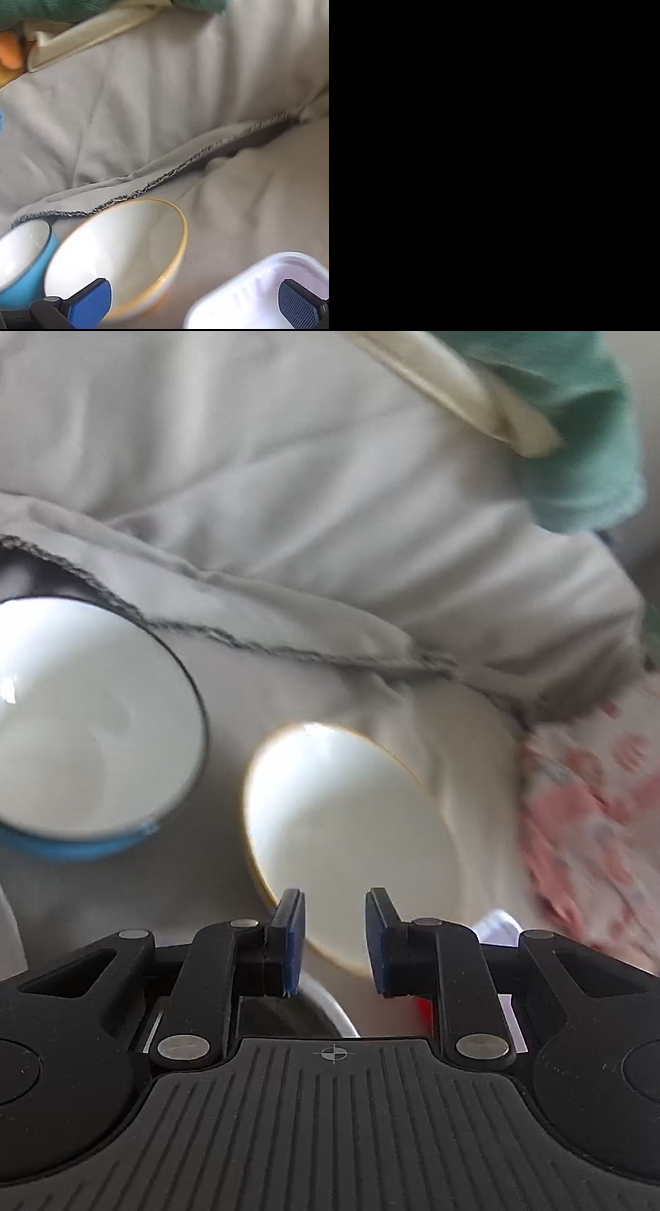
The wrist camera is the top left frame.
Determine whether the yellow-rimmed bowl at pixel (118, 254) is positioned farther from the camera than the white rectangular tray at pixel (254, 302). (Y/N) Y
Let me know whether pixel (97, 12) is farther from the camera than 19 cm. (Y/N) Y
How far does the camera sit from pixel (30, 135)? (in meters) I'd estimate 0.533 m.
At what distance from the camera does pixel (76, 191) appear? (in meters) It's 0.558 m away.
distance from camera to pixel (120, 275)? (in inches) Depth: 12.0 in.
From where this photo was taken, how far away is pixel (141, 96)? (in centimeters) About 51.8 cm from the camera.
